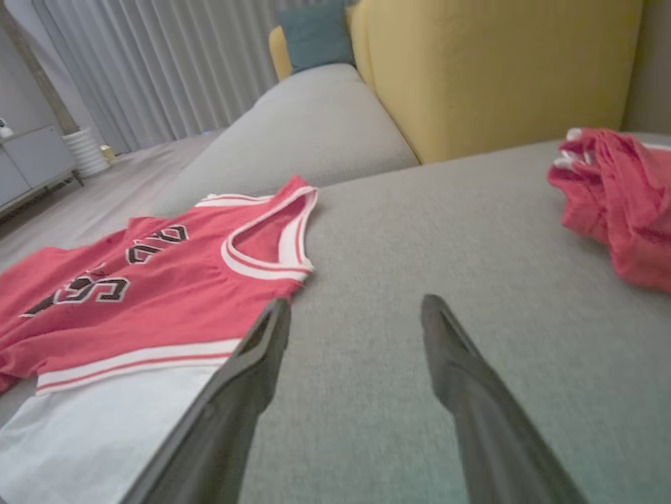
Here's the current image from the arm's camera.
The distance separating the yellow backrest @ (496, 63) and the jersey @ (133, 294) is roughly 53.8 centimeters.
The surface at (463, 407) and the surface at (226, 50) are 391.3 centimeters apart.
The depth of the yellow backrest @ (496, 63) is 49.4 centimeters.
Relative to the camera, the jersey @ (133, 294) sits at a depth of 29.5 centimeters.
